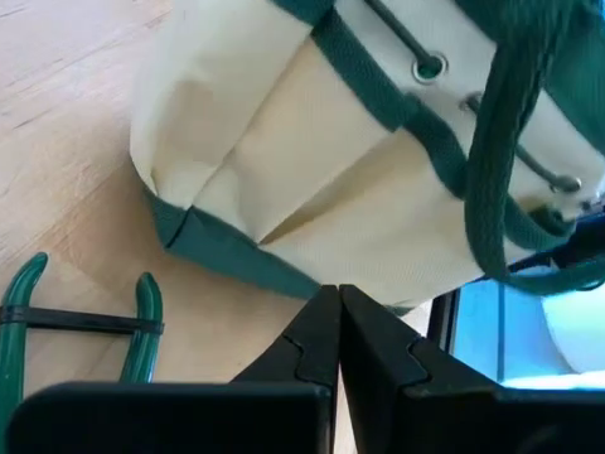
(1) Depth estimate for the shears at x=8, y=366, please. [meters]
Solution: About 0.123 m.
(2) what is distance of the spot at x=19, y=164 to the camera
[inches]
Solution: About 6.2 in.
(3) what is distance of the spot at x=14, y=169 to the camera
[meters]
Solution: About 0.155 m.
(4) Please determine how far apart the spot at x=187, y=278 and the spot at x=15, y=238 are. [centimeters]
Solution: About 7.0 cm.
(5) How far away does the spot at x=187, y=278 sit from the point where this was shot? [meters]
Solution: About 0.190 m.
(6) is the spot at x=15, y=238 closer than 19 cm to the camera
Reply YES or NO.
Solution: YES.
